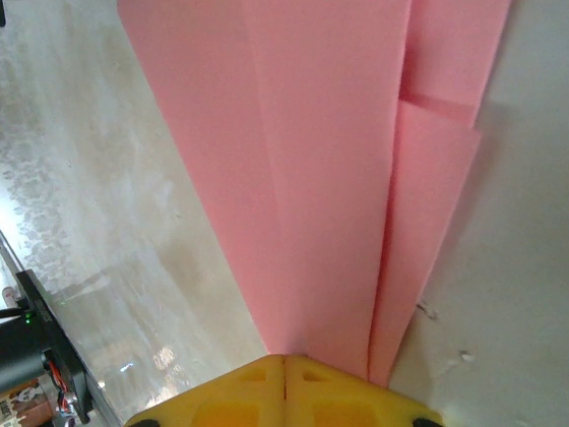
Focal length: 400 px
larger camera distance pixel (99, 49) or the pink layers at pixel (314, 150): pixel (99, 49)
pixel (22, 391) z-depth (mm): 679
depth reading for pixel (77, 312) (mm): 275
pixel (374, 130) depth estimate (mm): 61
depth reading for pixel (173, 129) (mm): 108
pixel (150, 150) depth estimate (mm): 121
